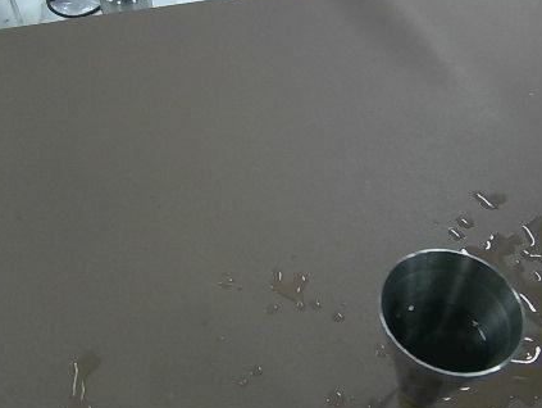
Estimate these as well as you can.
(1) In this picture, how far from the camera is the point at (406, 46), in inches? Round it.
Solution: Roughly 19 inches
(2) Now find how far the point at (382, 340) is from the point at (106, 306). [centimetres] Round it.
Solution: Roughly 15 centimetres
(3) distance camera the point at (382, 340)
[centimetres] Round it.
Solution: Roughly 31 centimetres
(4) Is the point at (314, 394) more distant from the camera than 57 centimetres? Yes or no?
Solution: No
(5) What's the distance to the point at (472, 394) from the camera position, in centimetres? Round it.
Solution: Roughly 29 centimetres
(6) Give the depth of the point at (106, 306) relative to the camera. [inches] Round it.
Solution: Roughly 13 inches
